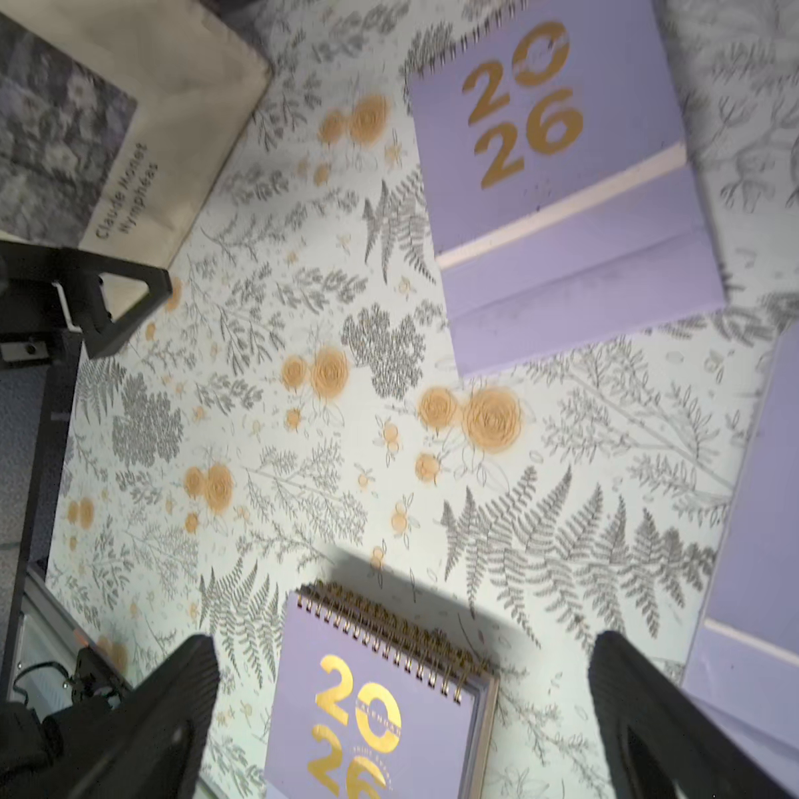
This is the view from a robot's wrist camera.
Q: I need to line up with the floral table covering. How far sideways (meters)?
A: left: 0.105
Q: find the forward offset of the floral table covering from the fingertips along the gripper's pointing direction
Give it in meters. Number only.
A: 0.277
